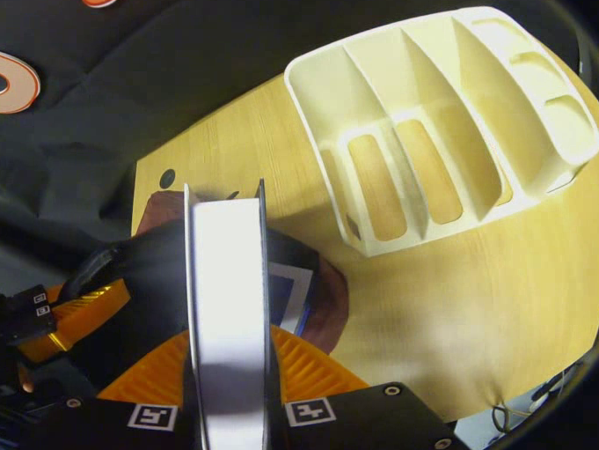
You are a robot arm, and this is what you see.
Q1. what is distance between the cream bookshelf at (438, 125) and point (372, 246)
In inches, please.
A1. 9.5

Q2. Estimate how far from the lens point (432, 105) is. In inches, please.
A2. 15.1

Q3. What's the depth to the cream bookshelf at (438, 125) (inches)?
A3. 15.3

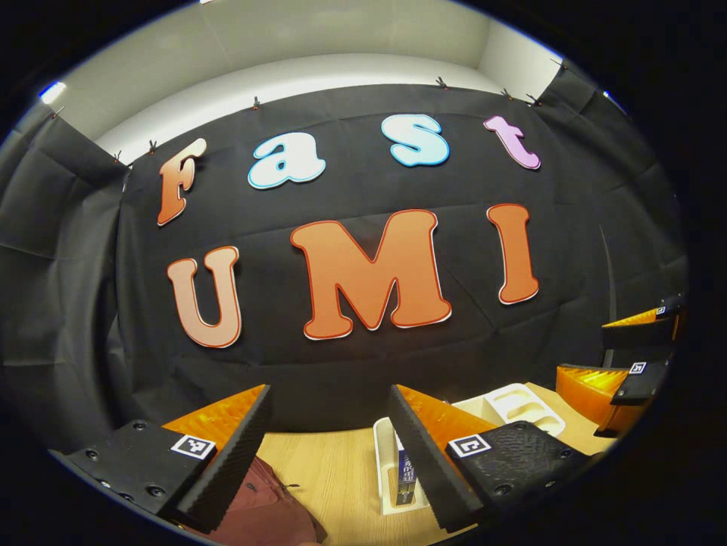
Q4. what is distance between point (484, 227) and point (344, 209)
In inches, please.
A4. 14.6

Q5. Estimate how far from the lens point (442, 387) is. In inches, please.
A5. 24.2

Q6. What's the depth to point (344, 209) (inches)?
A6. 23.9

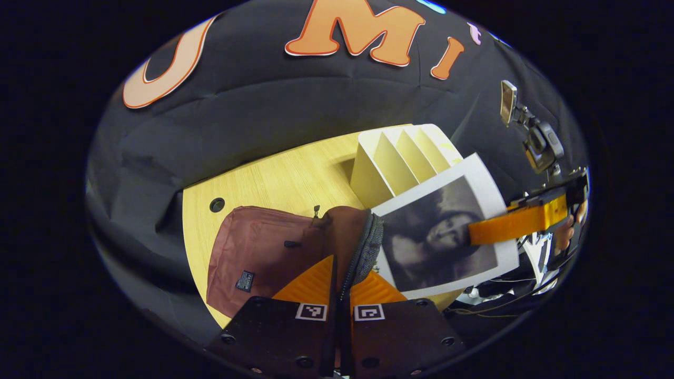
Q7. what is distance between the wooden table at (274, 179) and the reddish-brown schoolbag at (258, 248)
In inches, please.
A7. 10.7

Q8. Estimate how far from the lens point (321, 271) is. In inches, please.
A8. 4.5

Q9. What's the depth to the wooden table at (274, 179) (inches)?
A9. 20.1

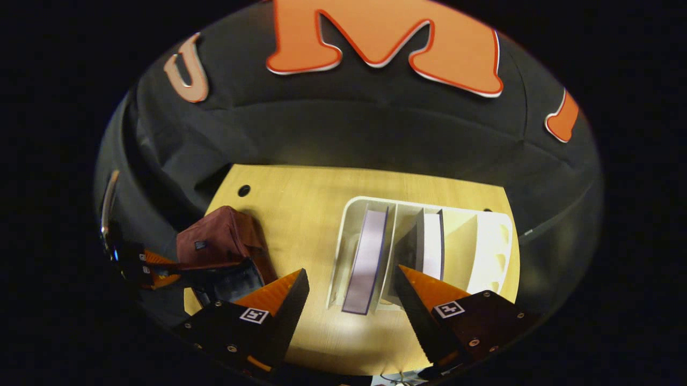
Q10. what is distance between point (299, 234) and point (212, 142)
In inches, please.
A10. 19.1

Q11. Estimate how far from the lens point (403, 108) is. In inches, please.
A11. 9.7

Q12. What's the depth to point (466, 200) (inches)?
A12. 18.6

